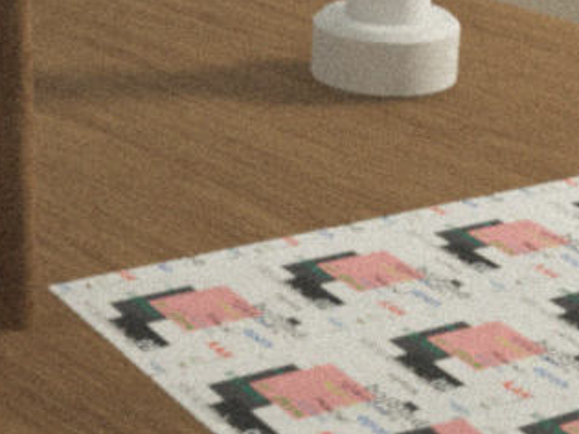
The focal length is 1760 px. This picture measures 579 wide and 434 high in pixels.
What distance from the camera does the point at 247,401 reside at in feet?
1.87

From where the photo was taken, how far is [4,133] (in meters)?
0.59

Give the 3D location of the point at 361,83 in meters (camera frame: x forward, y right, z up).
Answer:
(0.862, 0.035, 0.066)

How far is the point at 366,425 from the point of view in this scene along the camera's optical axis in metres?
0.56

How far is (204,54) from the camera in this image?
0.93 metres

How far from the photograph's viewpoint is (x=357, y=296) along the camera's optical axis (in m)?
0.65

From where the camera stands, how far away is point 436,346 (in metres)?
0.61

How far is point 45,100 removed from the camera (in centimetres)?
84.9

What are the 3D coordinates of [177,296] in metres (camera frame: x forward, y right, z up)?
(0.644, -0.041, -0.029)

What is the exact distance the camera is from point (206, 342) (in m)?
0.61

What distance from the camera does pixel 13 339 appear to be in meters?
0.61
